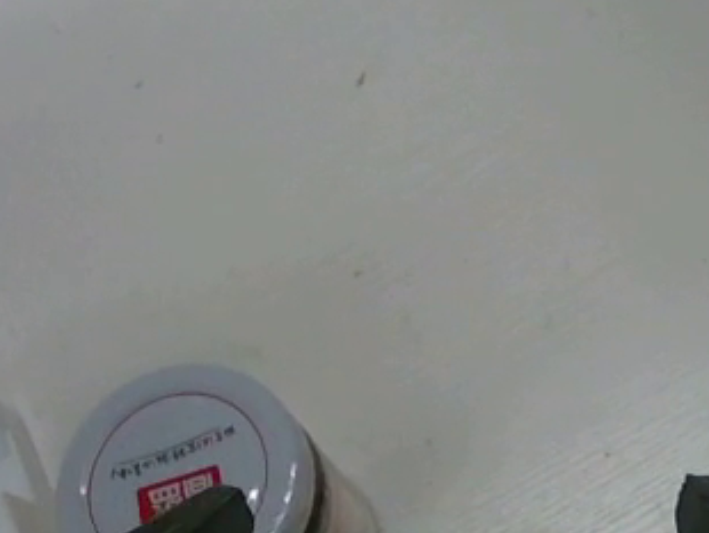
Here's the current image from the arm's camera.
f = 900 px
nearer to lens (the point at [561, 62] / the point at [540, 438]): the point at [540, 438]
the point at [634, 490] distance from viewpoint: 28 centimeters
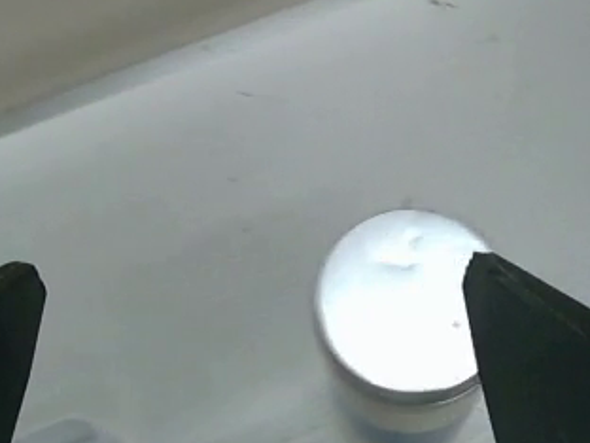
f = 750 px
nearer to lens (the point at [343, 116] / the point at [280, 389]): the point at [280, 389]
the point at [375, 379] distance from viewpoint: 21 centimeters
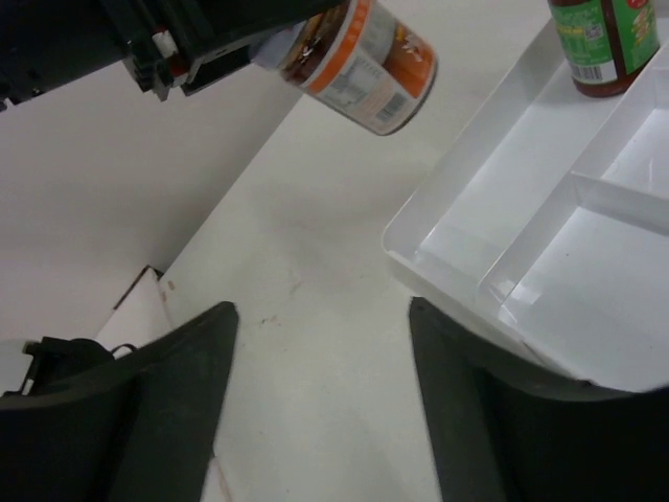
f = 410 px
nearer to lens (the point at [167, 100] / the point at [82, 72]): the point at [82, 72]
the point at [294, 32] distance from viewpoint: 19 centimeters
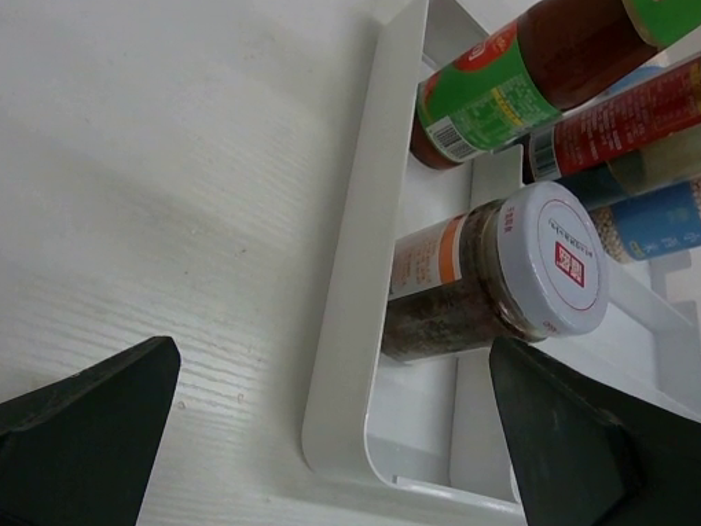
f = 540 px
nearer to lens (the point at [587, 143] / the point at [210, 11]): the point at [210, 11]
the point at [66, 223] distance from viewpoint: 19 centimeters
